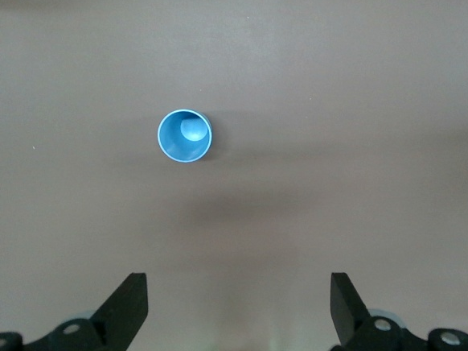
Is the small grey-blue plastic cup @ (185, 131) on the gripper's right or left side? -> left
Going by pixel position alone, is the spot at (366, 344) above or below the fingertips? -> below
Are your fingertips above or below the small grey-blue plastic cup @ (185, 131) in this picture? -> below
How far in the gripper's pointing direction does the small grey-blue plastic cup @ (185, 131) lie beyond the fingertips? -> 0.404 m
